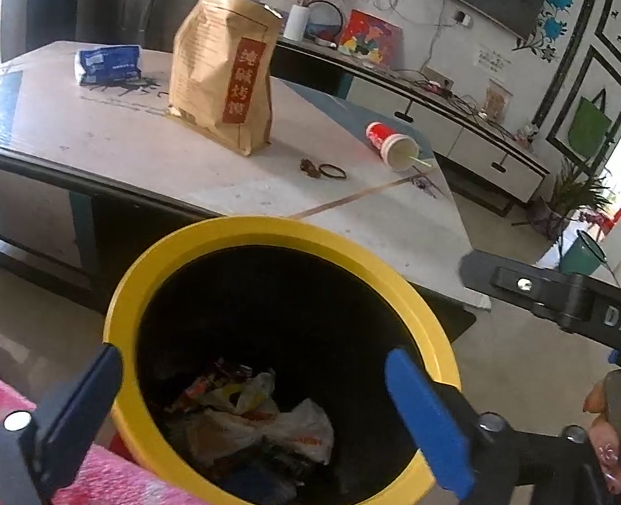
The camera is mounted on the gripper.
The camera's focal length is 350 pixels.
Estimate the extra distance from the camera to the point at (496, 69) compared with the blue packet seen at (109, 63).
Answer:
roughly 1.074 m
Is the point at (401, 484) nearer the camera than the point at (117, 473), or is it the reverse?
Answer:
the point at (117, 473)
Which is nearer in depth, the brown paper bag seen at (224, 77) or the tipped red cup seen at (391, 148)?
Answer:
the brown paper bag
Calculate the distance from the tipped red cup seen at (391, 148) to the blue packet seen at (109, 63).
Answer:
roughly 0.663 m
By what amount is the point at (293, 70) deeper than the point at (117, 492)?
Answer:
roughly 1.451 m
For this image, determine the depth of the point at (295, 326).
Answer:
roughly 0.384 m
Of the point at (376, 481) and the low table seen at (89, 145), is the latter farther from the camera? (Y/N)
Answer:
Y
